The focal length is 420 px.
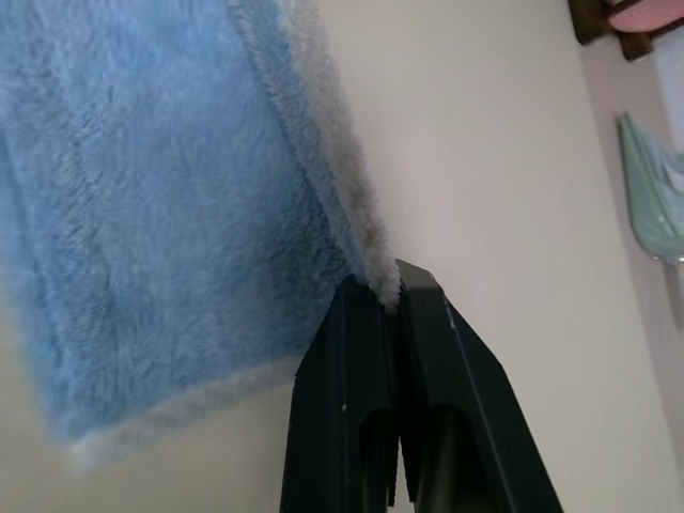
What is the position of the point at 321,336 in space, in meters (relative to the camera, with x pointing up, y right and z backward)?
(-0.013, -0.002, -0.070)

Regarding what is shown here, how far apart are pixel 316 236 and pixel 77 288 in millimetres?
50

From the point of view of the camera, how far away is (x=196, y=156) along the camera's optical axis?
0.095 m

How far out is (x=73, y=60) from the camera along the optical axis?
0.087 meters

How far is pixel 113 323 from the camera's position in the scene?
0.084 metres

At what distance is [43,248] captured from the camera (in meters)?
0.082

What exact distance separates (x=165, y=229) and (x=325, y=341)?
4.6 centimetres

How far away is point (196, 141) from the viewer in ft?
0.312

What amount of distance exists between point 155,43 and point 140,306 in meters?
0.059

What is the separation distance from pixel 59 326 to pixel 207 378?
0.031 m

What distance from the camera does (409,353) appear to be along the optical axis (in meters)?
0.065

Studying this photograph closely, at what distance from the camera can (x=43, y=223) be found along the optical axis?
82 millimetres

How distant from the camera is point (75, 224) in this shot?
0.083 metres

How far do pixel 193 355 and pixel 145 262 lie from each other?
0.022 metres

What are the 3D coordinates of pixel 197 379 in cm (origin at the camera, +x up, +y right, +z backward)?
(-2.7, -3.0, -9.1)

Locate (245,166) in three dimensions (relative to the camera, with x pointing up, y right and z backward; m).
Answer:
(0.021, -0.021, -0.097)

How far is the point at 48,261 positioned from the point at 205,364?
0.037m

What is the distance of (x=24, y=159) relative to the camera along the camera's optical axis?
0.273 feet
